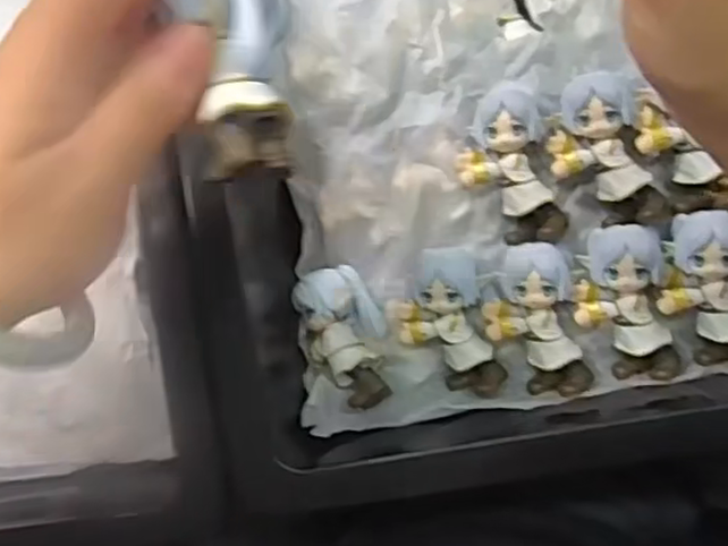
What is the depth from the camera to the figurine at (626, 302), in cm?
30.9
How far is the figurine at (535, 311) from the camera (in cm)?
31.7
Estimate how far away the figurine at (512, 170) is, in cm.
31.6
